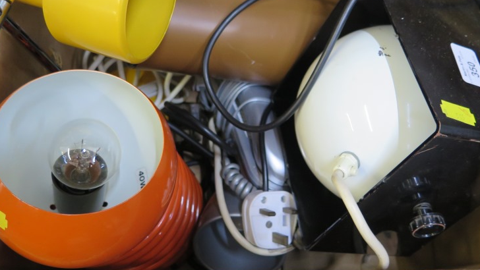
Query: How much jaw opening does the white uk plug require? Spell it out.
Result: Five centimetres
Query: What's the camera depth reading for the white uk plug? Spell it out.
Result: Sixty-five centimetres
